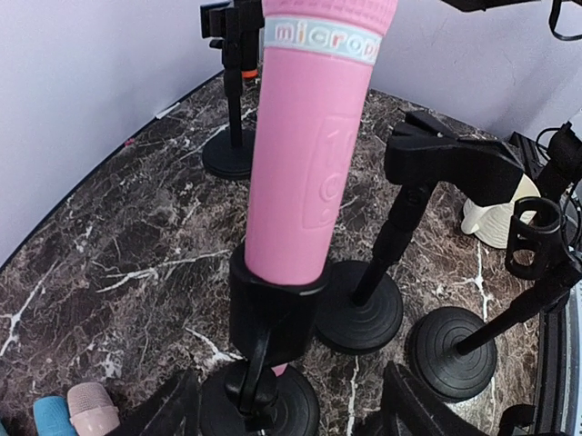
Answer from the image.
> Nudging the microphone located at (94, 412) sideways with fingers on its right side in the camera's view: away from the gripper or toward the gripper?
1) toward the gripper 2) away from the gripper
2
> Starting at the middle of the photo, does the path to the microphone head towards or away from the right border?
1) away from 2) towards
1
